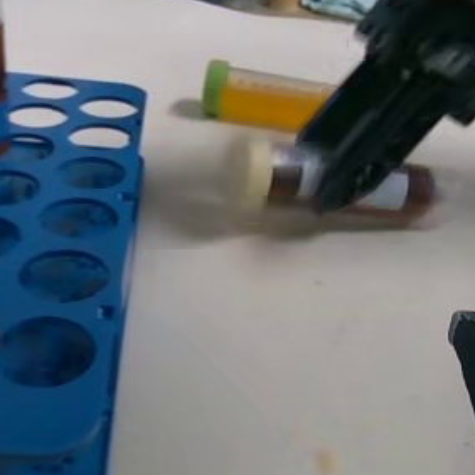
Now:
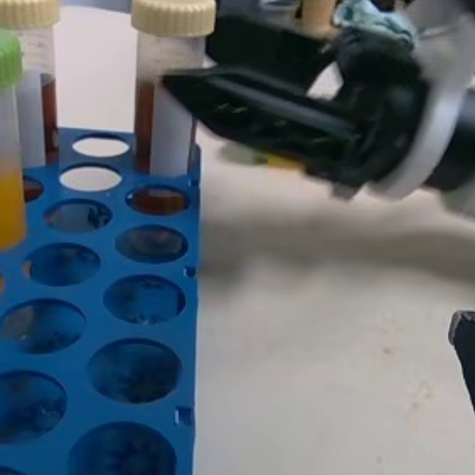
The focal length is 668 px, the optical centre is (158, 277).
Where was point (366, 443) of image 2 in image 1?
[289, 359]
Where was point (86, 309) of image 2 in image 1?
[22, 224]
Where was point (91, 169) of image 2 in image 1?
[38, 109]
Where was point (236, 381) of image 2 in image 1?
[171, 305]
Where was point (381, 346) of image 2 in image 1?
[312, 277]
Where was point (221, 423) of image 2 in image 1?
[153, 340]
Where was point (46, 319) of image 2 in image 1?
out of view
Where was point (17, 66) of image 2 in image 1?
out of view
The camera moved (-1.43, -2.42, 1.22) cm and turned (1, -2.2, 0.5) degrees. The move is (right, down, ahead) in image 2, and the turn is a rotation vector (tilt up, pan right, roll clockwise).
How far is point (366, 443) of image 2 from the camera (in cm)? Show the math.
Same point in image 1: (289, 359)
Lens distortion: small
Without the rotation = (289, 359) rotated by (-1, 2.2, -0.5) degrees = (317, 370)
Parallax in y = 370 - 443 = -73 px
Pixels from centre = 370 - 277 = 93 px
Depth = (focal length * move down - pixels from centre * move ahead) / parallax = (668 * (-2.42) - 93 * 1.22) / (-73) = (-1616.56 - 113.46) / (-73) = -1730.02 / (-73) = 23.7 cm
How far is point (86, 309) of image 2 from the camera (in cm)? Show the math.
Same point in image 1: (22, 224)
Lens distortion: small
Without the rotation = (22, 224) rotated by (-1, 2.2, -0.5) degrees = (48, 237)
Parallax in y = 237 - 309 = -72 px
Pixels from centre = 237 - 277 = -40 px
Depth = (focal length * move down - pixels from centre * move ahead) / parallax = (668 * (-2.42) - (-40) * 1.22) / (-72) = (-1616.56 - (-48.8)) / (-72) = -1567.76 / (-72) = 21.8 cm
